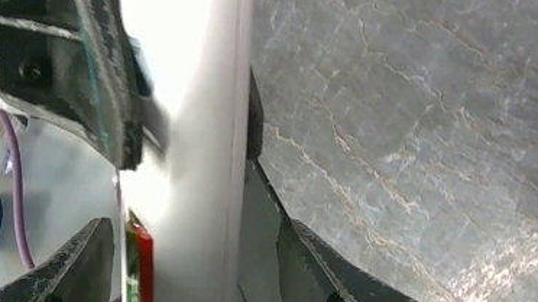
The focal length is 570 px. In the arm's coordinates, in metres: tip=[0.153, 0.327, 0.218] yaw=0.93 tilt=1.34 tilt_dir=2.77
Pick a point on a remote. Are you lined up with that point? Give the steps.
Remote: at (191, 85)
Spot straight below the gripper: (192, 227)
Offset right in the picture: about 0.035 m
Offset up in the picture: about 0.018 m
Picture right, in the arm's axes = (cos(yaw), sin(yaw)) = (cos(0.93), sin(0.93)) = (0.598, 0.802)
Picture up, in the arm's axes = (-sin(yaw), cos(yaw)) = (-0.802, 0.598)
Move = offset right * picture right + offset up * picture up = 0.035 * (0.598, 0.802) + 0.018 * (-0.802, 0.598) = (0.006, 0.039) m
Goal = tip + move = (0.153, 0.327) + (0.006, 0.039) = (0.159, 0.366) m
Distance to move = sqrt(0.006^2 + 0.039^2) = 0.039 m
Lined up (within 0.02 m)? 0.039 >= 0.02, so no
